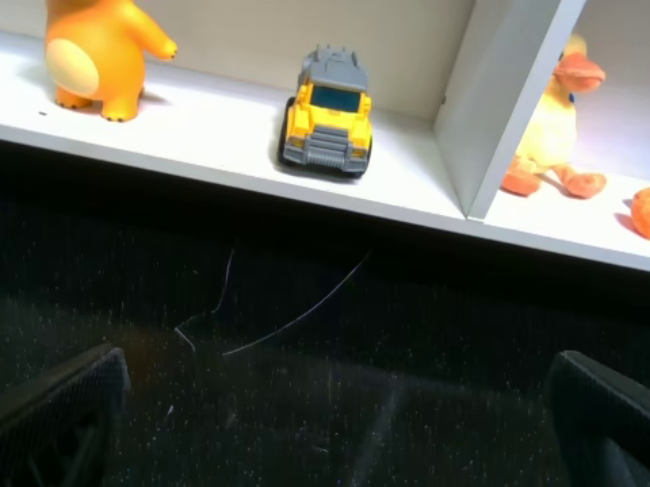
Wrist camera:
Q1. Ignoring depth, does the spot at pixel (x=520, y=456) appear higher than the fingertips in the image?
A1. no

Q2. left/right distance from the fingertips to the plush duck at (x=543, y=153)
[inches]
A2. right by 6.7

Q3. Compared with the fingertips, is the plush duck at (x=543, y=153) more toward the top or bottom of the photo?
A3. top

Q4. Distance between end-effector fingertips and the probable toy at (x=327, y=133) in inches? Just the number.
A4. 8.7

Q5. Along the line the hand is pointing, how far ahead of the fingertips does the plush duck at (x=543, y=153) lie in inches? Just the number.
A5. 11.5

